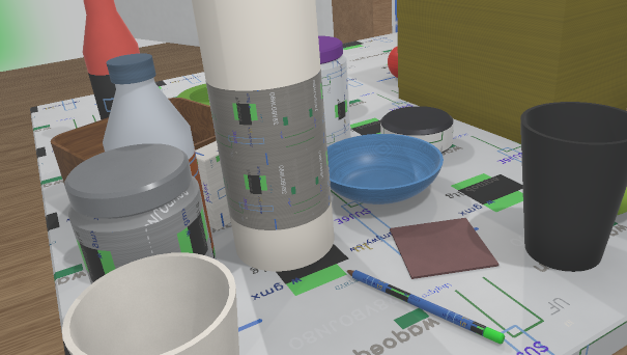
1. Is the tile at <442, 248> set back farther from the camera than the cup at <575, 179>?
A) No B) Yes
B
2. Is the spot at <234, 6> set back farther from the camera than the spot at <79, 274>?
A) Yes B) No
B
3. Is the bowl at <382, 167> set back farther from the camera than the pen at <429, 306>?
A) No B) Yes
B
